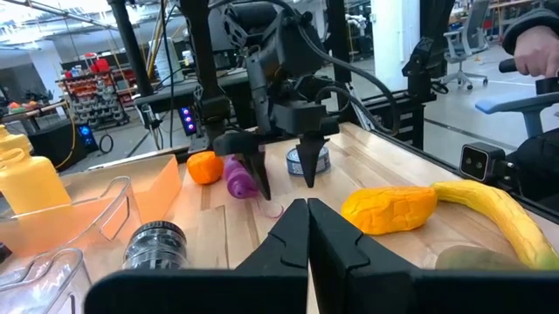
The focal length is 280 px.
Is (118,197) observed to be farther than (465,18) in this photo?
No

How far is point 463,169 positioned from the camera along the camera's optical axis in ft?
1.371

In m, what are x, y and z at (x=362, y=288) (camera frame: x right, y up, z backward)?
(0.015, -0.024, -0.053)

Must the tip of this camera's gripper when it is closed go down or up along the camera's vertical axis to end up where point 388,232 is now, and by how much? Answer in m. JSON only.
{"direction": "down", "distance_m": 0.070}

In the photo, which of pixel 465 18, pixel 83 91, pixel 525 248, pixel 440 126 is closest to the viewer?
pixel 525 248

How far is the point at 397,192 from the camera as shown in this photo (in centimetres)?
33.6

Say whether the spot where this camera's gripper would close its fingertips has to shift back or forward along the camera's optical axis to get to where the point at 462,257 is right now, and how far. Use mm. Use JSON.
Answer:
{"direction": "forward", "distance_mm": 145}

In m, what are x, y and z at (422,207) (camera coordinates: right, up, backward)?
(0.165, -0.056, -0.331)

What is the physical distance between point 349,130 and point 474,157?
13.77 inches

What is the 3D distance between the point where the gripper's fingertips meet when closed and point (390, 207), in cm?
25.0

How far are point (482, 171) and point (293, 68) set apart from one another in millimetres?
294

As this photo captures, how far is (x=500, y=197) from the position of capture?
1.029ft

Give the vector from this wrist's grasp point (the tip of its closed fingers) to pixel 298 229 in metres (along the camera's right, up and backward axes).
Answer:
(-0.006, 0.000, 0.032)

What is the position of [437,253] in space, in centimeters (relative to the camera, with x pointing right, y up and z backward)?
(16.7, -10.1, -30.2)

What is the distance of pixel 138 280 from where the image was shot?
0.116 feet

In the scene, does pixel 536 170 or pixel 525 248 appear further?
pixel 536 170

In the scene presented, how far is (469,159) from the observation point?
40.4 centimetres

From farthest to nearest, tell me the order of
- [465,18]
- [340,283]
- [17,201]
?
[465,18] > [17,201] > [340,283]

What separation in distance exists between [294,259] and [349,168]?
0.480 meters

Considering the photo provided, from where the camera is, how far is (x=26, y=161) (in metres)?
0.443

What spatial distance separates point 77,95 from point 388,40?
4736mm

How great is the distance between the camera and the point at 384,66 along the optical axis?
3.805 meters

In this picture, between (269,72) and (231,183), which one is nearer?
(269,72)

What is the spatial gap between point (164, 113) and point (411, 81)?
875 millimetres

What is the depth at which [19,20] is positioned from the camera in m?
4.102

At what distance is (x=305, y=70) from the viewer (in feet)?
1.106

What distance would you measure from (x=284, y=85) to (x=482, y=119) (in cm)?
316.4
